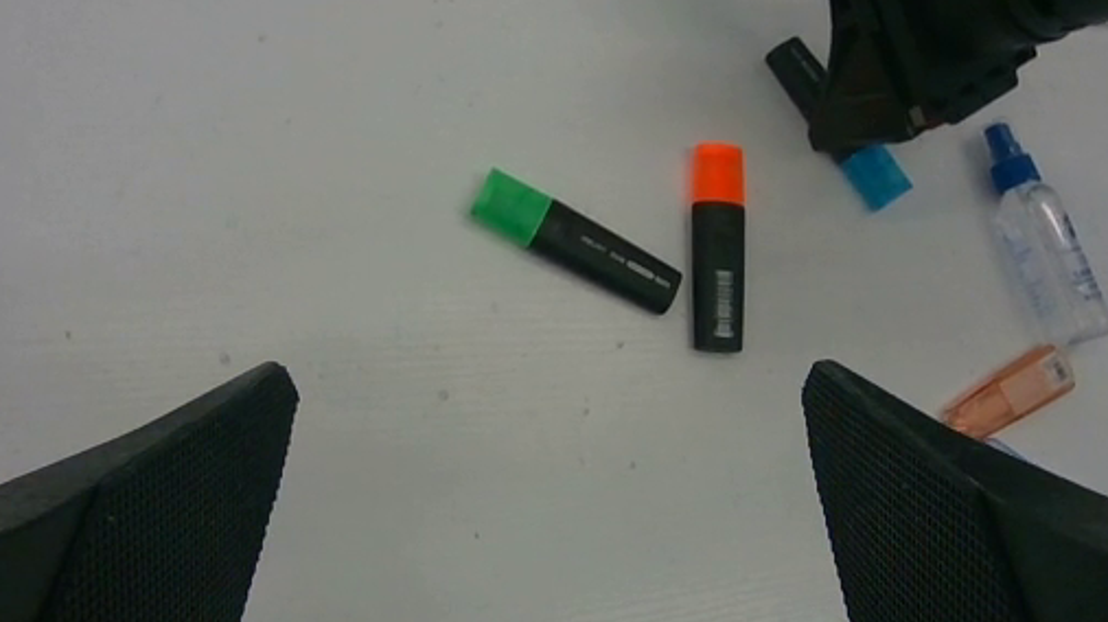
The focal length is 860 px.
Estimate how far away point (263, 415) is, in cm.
13.5
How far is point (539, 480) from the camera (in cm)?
37.4
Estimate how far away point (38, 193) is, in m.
0.35
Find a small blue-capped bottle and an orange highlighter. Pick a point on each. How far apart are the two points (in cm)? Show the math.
Small blue-capped bottle: pixel (1036, 231), depth ~ 45.8 cm
Orange highlighter: pixel (719, 191), depth ~ 42.1 cm
Offset across the image ~ 17.9 cm
Depth offset = 45.8 - 42.1 = 3.7 cm
Straight-line distance = sqrt(offset across the image**2 + depth offset**2) = sqrt(17.9**2 + 3.7**2) = 18.3 cm
